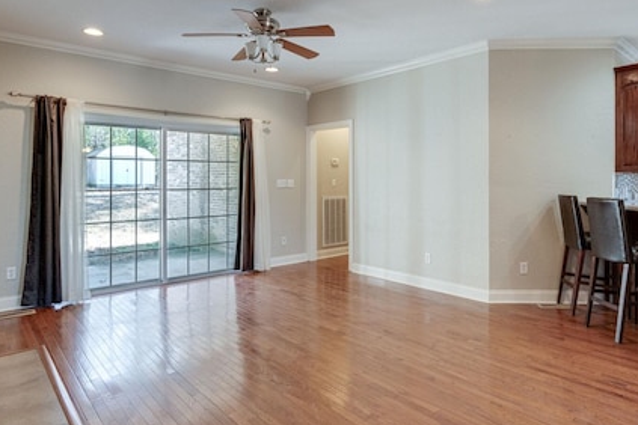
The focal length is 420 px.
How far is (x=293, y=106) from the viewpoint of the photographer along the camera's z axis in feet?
21.5

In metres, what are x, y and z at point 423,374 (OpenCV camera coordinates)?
(0.72, 1.09, 2.94)

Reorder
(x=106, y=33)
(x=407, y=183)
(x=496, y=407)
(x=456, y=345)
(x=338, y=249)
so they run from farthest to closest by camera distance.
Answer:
(x=338, y=249)
(x=407, y=183)
(x=106, y=33)
(x=456, y=345)
(x=496, y=407)

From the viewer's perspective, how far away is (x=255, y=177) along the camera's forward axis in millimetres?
6008

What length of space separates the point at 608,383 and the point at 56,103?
549 cm

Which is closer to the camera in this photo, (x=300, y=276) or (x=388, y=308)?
(x=388, y=308)

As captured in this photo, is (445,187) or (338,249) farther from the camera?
(338,249)

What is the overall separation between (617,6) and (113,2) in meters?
4.19

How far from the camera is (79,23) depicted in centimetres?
395

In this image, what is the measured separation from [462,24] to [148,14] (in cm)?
286

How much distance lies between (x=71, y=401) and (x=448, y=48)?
4557mm

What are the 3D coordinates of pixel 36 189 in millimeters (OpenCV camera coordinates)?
(-2903, -265, 4564)

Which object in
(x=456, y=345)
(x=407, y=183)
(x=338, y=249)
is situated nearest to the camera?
(x=456, y=345)

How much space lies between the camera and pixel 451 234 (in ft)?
16.0

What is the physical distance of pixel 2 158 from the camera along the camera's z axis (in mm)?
4433

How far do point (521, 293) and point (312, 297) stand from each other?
225cm

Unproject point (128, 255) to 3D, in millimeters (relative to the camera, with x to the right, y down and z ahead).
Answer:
(-2300, 499, 5385)

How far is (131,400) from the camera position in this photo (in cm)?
275

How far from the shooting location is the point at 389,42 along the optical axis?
4339 millimetres

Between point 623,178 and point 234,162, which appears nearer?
point 623,178

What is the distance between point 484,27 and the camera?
3.85 meters

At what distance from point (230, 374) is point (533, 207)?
3.38 meters

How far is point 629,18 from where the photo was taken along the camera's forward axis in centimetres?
350
